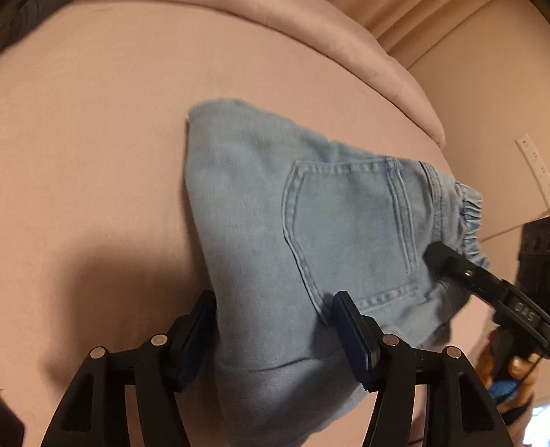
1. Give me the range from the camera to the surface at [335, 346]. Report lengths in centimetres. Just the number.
10.7
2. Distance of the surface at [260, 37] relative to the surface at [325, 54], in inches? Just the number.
6.8
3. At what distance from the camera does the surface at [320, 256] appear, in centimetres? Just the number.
12.6
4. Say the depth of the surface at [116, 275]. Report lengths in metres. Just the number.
0.092
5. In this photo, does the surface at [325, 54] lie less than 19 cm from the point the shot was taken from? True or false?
false
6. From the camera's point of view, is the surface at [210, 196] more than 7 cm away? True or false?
true
